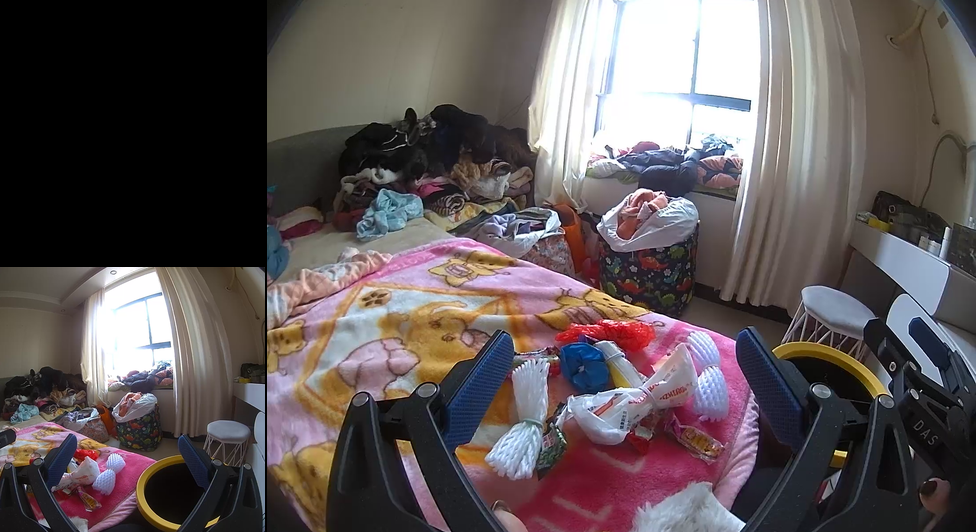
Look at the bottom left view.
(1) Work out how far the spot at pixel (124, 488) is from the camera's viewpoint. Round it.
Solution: 27 cm.
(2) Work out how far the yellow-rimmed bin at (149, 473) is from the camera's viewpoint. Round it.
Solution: 29 cm.
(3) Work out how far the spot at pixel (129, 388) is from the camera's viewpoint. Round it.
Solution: 178 cm.
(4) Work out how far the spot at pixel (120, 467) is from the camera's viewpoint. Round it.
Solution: 33 cm.
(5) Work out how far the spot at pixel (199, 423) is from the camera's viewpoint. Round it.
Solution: 124 cm.
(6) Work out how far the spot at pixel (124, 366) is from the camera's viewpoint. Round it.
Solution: 260 cm.
